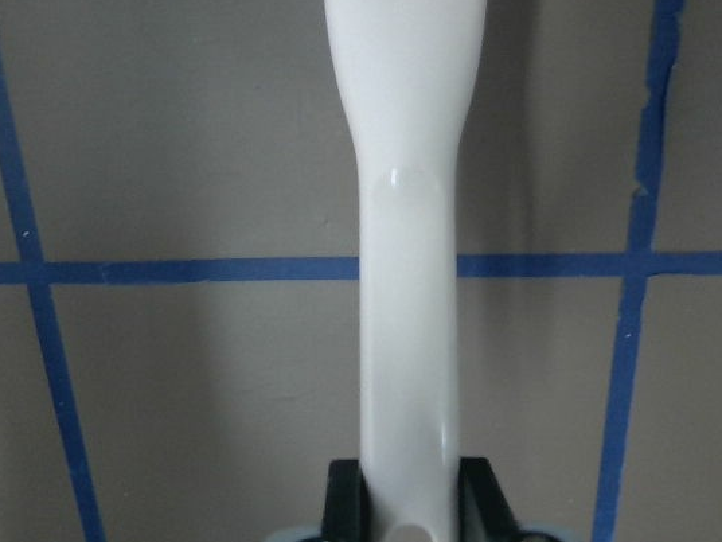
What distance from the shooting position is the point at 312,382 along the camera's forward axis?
26.3cm

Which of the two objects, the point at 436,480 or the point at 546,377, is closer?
the point at 436,480

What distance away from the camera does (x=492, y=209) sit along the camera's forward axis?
233 mm

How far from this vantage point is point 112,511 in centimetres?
29.3

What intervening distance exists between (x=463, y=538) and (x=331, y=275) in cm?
12.4

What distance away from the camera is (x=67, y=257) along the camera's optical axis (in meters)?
0.250

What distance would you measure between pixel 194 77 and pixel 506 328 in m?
0.153

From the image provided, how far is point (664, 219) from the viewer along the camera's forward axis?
23.1cm

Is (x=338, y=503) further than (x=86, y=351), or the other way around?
(x=86, y=351)

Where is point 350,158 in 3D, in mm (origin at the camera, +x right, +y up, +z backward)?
(-4, 42, -230)

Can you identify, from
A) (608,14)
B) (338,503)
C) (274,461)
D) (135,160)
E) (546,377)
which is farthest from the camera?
(274,461)

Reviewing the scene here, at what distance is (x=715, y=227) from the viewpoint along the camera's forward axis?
231 mm

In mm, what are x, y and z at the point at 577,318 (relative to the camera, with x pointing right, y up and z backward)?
(86, -19, -247)

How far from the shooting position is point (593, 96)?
0.217m

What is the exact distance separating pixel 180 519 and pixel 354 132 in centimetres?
21.9

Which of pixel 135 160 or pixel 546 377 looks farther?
pixel 546 377

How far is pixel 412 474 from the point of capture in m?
0.144

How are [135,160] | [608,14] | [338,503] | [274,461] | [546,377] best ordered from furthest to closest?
[274,461] → [546,377] → [135,160] → [608,14] → [338,503]

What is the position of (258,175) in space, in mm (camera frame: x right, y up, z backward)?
(-38, 36, -234)

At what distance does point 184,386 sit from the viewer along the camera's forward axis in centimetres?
26.8

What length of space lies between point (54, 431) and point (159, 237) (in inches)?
4.28

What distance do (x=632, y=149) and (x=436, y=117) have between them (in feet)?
0.361

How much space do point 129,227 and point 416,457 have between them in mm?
156
